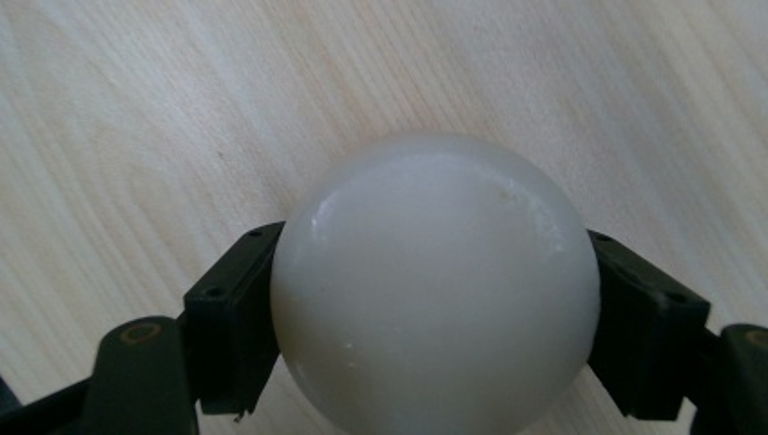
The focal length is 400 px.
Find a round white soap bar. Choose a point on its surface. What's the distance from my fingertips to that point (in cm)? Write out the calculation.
Where the fingertips would meet: at (414, 240), depth: about 11.2 cm
Round white soap bar: at (435, 280), depth: about 6.8 cm
Ahead = object depth - fingertip depth = 6.8 - 11.2 = -4.4 cm
Right of the fingertips: about 0.0 cm
Down from the fingertips: about 0.4 cm
Straight-line distance = sqrt(ahead^2 + right^2 + down^2) = sqrt((-4.4)^2 + 0.0^2 + 0.4^2) = 4.4 cm
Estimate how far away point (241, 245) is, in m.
0.083
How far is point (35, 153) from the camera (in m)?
0.109
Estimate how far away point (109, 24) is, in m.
0.103
